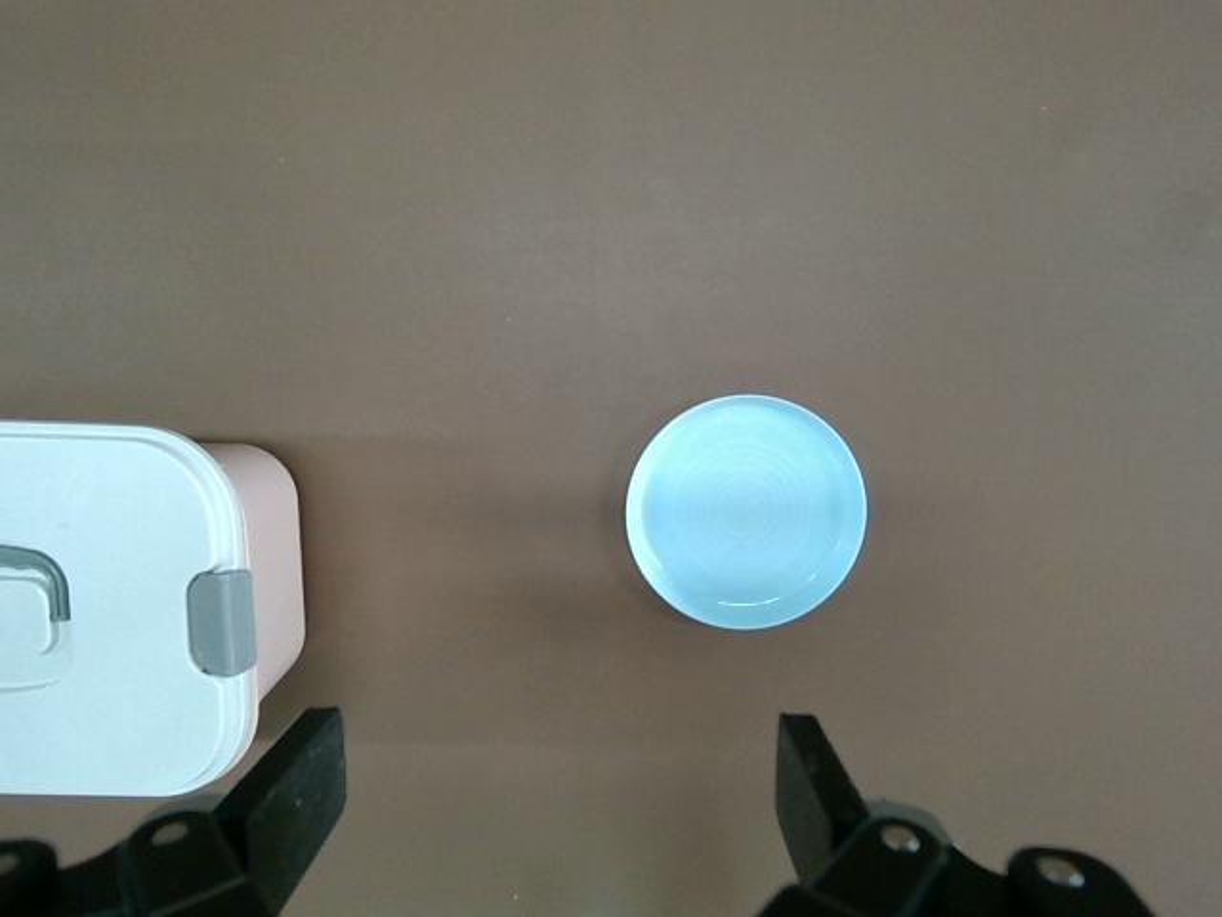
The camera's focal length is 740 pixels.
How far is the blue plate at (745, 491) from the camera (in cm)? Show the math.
Physical size ≈ 18.4 cm
Edges: (627, 512), (865, 512)
Size in the image = 865 - 627 = 238 px
Distance = focal length × physical size / size in the image = 740 × 18.4 / 238 = 57.2 cm
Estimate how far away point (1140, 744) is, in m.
0.598
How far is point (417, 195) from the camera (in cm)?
56.5
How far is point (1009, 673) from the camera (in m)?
0.595
